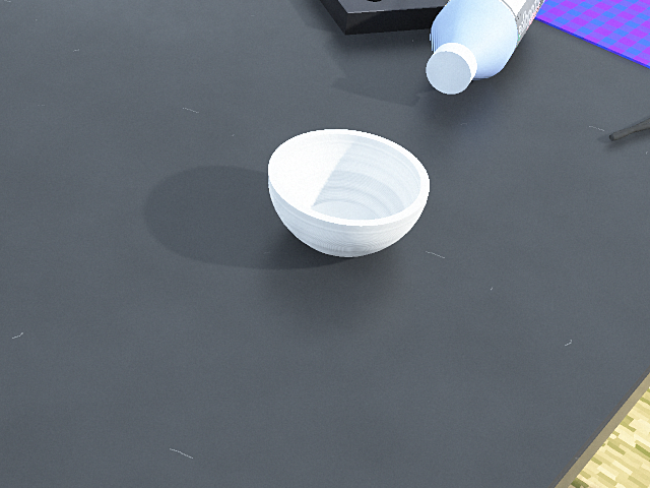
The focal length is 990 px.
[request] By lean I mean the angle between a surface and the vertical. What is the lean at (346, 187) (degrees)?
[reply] around 40 deg
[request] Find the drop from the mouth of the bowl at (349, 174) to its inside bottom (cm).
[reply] around 3 cm
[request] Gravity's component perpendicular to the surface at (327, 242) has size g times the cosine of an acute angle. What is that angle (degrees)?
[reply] around 68 deg
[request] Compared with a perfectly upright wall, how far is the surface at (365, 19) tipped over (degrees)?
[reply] around 0 deg
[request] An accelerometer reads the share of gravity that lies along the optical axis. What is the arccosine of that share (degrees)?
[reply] around 51 deg
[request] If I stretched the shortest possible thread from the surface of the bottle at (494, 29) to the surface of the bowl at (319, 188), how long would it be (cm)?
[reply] around 11 cm
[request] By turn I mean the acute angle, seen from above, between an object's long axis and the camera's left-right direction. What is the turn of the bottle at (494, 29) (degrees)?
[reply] around 67 deg
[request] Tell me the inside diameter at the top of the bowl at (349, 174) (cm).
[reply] around 8 cm
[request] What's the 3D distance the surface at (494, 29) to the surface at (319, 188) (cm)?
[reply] around 18 cm
